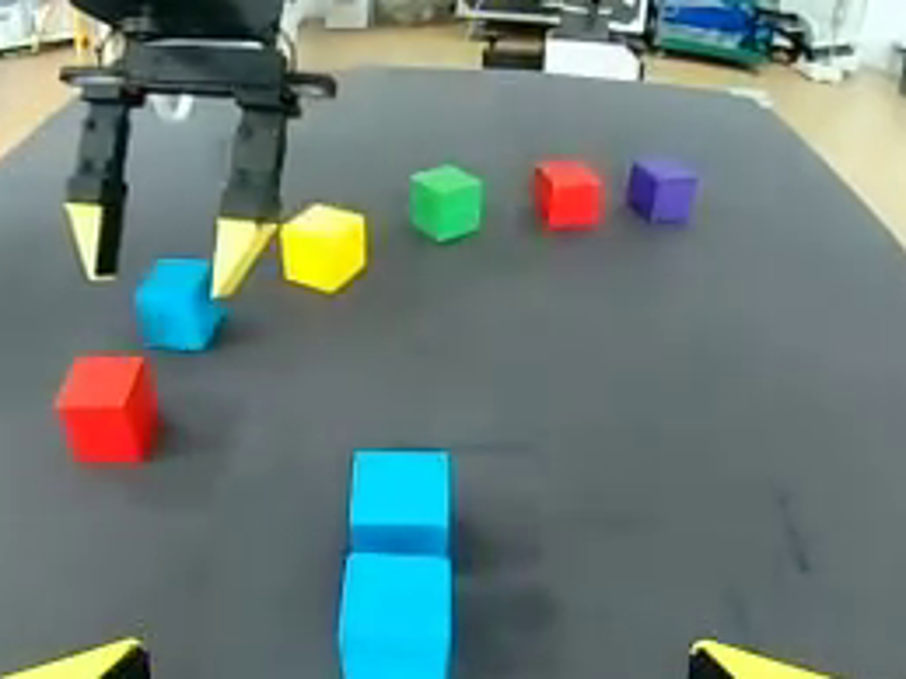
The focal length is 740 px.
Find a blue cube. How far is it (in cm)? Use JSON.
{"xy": [397, 610], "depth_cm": 19.5}
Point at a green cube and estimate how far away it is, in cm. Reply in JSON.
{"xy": [442, 194], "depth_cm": 38.8}
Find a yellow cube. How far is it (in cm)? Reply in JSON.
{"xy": [327, 243], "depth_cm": 34.8}
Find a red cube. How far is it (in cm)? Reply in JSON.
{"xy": [110, 404], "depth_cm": 25.3}
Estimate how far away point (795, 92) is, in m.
3.29
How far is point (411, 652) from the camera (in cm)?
19.3
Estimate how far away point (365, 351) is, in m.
0.33
